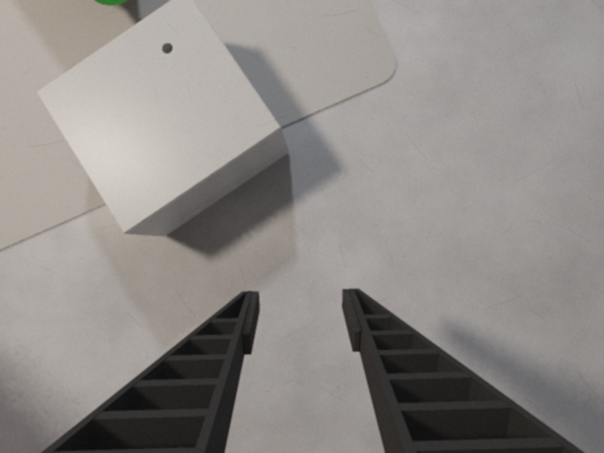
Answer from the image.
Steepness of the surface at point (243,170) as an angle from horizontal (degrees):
90
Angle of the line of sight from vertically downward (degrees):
4
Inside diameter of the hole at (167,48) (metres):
0.005
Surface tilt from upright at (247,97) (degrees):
90
